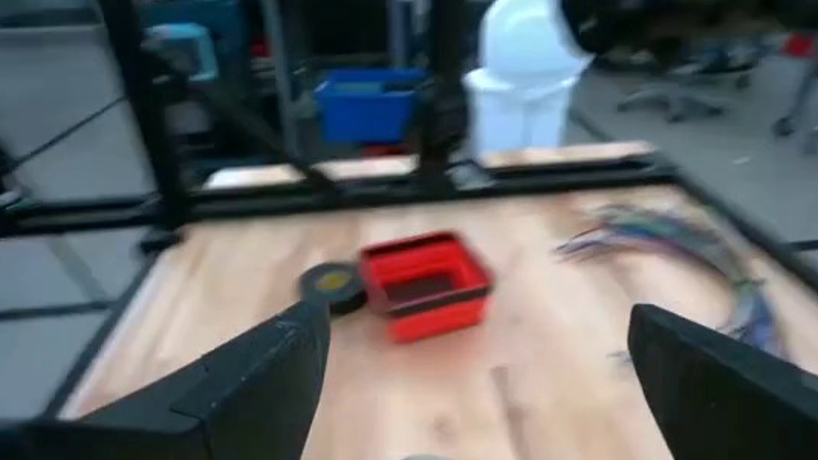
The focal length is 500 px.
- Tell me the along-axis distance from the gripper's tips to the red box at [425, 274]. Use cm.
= 40.4
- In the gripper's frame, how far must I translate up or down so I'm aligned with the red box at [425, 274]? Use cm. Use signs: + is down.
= 17.7
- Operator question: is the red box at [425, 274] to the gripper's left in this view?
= Yes
